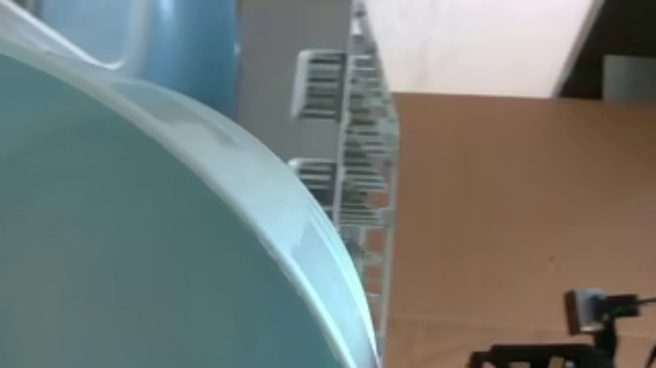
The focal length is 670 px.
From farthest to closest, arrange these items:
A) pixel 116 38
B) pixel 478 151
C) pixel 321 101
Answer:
pixel 478 151 > pixel 321 101 > pixel 116 38

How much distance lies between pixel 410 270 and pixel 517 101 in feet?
1.164

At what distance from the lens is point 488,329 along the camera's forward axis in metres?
1.107

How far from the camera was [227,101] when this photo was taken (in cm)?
43.1

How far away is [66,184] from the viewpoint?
0.430 ft

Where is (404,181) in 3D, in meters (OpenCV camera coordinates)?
(0.138, -0.004, 1.190)

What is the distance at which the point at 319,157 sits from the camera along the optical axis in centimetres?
55.5

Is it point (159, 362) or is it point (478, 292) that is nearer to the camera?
point (159, 362)

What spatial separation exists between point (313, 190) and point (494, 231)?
66.2 centimetres

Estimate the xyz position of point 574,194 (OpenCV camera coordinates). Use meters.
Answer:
(0.423, 0.018, 1.119)

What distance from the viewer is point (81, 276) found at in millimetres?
139

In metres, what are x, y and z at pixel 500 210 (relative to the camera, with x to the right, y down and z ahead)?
(0.301, 0.046, 1.143)

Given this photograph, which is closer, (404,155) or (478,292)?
(478,292)

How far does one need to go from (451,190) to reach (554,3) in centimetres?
41.9

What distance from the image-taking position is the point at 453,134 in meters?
1.187

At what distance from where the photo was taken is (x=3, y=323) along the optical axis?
14.4cm

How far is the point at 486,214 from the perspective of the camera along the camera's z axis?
3.761 ft

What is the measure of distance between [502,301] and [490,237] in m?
0.110

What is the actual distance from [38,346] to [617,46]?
0.995 metres

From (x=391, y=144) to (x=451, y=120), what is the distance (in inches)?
8.10

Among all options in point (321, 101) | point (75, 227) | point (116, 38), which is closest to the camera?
point (75, 227)

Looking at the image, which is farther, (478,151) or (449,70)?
(478,151)

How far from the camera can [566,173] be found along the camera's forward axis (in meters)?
1.129
